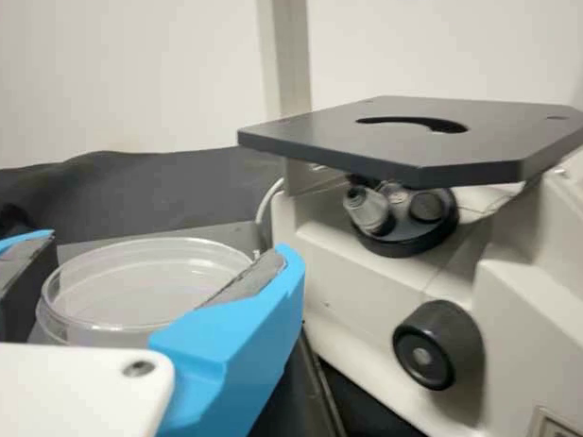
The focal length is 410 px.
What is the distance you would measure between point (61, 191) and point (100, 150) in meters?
0.336

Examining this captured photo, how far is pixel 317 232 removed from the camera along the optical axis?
1.079 feet

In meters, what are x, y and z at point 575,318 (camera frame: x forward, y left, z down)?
(0.201, -0.137, 0.048)

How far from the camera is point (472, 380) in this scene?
0.789 feet

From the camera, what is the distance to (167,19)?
917 millimetres

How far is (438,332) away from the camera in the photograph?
0.724 ft

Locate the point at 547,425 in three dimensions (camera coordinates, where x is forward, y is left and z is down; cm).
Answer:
(21.1, -13.0, 10.5)

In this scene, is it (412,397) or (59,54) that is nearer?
(412,397)

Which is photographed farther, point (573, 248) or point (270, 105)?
point (270, 105)

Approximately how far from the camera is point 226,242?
0.856 feet

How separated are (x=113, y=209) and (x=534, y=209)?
610 mm

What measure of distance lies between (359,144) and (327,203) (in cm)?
11.8

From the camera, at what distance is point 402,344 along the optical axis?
0.775 feet

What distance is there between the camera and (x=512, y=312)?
21.3 centimetres

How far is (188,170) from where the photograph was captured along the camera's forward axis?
847mm

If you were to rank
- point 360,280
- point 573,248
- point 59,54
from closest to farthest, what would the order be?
point 573,248 < point 360,280 < point 59,54

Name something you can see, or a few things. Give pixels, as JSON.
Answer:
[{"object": "clear petri dish", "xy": [139, 289]}]

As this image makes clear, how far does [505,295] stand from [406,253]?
70 millimetres
